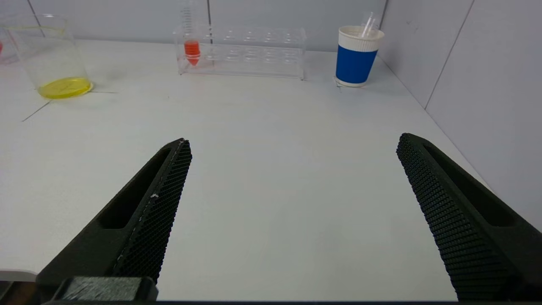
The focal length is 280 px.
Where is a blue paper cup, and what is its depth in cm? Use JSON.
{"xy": [356, 53], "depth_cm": 46.3}
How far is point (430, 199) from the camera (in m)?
0.101
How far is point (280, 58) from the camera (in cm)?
52.3
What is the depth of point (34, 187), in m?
0.282
